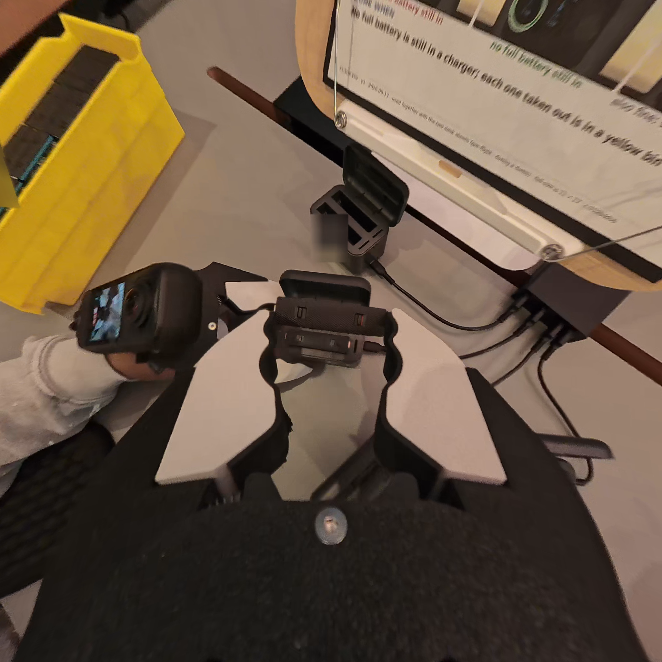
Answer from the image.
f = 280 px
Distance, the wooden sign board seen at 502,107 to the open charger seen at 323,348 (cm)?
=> 20.3
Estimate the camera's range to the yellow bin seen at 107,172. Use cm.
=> 30.2
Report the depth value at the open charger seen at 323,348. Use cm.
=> 24.1
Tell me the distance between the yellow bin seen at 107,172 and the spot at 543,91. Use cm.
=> 39.4
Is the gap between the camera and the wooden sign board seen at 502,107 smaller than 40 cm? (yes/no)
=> Yes
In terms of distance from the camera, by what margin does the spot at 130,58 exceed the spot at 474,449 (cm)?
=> 23.0
